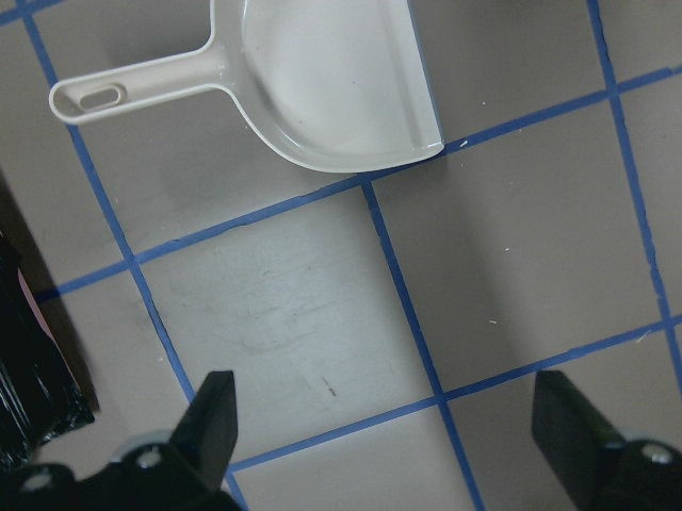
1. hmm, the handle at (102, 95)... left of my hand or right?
It's left for the handle at (102, 95).
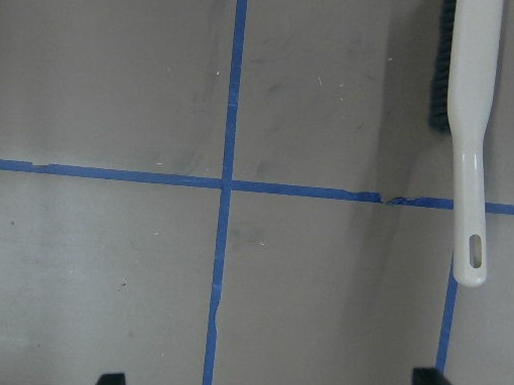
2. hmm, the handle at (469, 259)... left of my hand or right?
It's right for the handle at (469, 259).
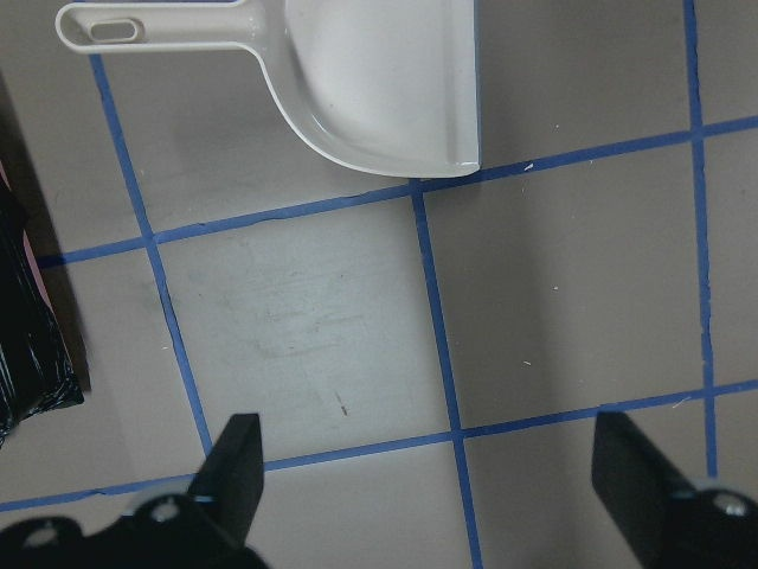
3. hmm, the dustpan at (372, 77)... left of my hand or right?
It's left for the dustpan at (372, 77).
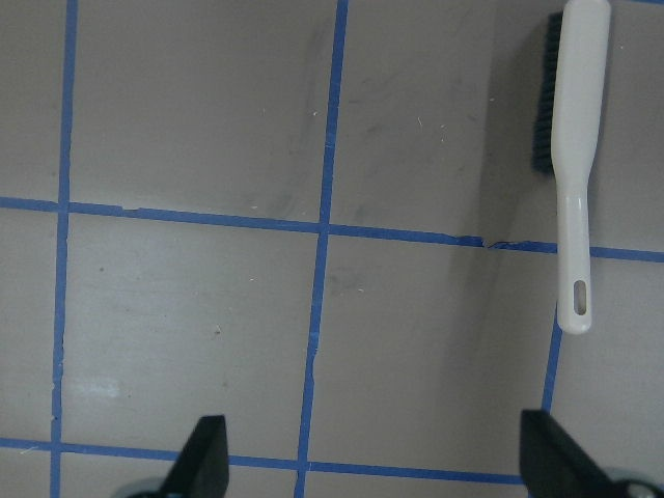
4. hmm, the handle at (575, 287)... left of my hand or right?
It's right for the handle at (575, 287).
